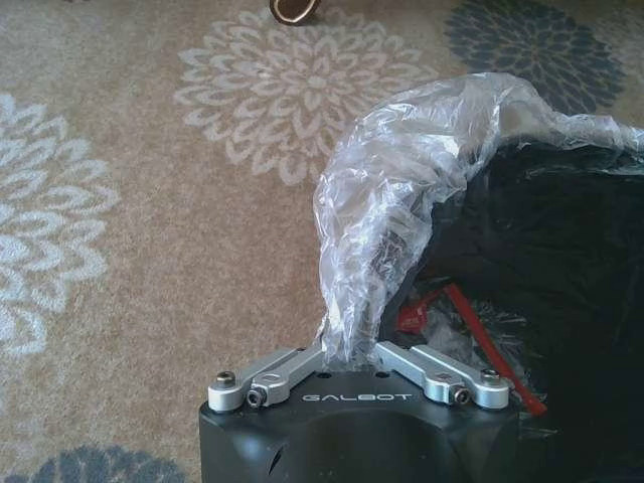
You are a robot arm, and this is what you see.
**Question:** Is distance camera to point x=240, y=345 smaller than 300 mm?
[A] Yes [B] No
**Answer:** B

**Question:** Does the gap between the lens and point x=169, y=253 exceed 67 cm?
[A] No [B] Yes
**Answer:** A

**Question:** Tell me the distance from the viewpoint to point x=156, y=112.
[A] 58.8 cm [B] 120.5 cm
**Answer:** A

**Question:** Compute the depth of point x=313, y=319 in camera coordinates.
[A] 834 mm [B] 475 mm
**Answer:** B

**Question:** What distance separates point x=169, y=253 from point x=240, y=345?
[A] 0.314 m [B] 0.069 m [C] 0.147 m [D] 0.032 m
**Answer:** C

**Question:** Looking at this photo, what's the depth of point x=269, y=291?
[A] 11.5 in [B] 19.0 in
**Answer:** B

